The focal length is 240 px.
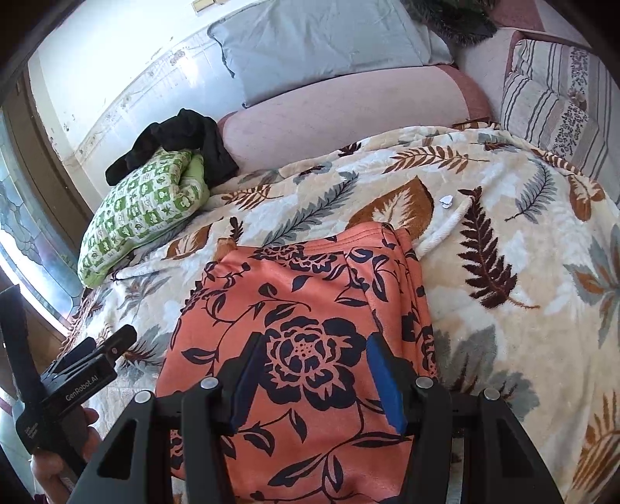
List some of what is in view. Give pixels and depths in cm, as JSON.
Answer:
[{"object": "blanket", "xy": [504, 252], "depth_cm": 20.7}, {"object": "folded garment", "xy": [306, 333], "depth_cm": 16.0}]

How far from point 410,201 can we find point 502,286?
188mm

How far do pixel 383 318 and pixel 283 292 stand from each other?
0.328 ft

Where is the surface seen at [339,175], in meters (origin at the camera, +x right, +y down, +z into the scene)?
(0.048, -0.189, 0.431)

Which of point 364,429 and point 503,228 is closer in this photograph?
point 364,429

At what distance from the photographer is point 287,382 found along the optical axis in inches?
5.76

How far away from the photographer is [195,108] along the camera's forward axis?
2.103 ft

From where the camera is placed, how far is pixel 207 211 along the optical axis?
21.30 inches

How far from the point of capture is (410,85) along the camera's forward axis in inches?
16.20

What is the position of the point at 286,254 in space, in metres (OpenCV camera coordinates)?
(-0.033, -0.023, 0.277)

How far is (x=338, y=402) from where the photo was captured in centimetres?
13.0

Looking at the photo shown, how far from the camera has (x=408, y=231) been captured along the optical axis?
25.6cm

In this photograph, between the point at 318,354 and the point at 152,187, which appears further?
the point at 152,187

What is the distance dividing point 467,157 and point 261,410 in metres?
0.49

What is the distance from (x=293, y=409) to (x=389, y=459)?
70mm

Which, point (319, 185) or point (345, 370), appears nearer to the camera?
point (345, 370)

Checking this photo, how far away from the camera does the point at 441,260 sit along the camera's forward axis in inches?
9.28

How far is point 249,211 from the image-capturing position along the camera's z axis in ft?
1.41
